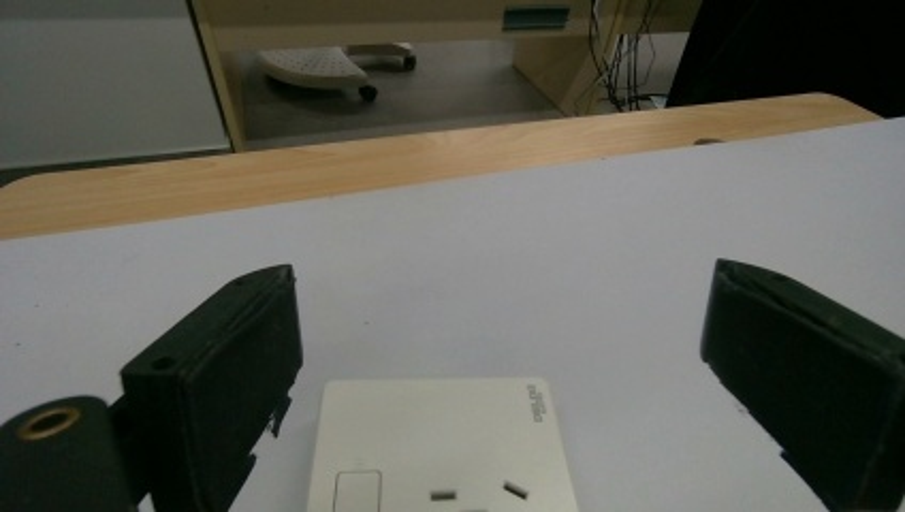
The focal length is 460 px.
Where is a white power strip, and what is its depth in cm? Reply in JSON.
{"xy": [445, 446], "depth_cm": 15.5}
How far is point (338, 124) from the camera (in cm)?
156.3
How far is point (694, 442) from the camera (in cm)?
18.9
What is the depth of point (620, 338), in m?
0.226
